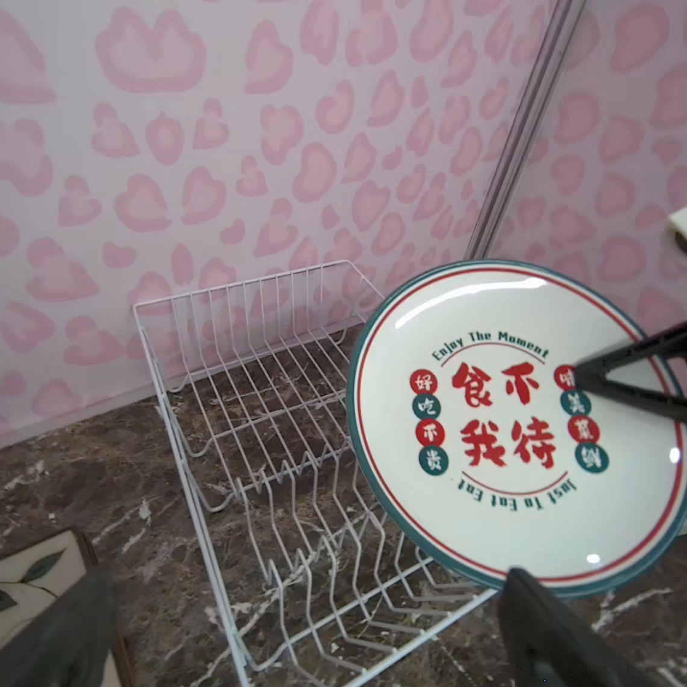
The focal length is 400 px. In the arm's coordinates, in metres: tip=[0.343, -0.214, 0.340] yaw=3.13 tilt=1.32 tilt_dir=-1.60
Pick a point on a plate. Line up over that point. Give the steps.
Plate: pixel (516, 472)
Going straight down, the gripper lands: below the picture
Error right in the picture ~ 0.138 m
Error up in the picture ~ 0.104 m
Picture right, in the arm's axes = (cos(yaw), sin(yaw)) = (cos(3.13), sin(3.13)) = (-1.000, 0.012)
Picture up, in the arm's axes = (-sin(yaw), cos(yaw)) = (-0.012, -1.000)
Move = error right * picture right + error up * picture up = 0.138 * (-1.000, 0.012) + 0.104 * (-0.012, -1.000) = (-0.139, -0.102) m
Goal = tip + move = (0.343, -0.214) + (-0.139, -0.102) = (0.204, -0.316) m
Length of the move = sqrt((-0.139)**2 + (-0.102)**2) = 0.172 m
Lined up already (within 0.02 m)? 0.172 >= 0.02, so no
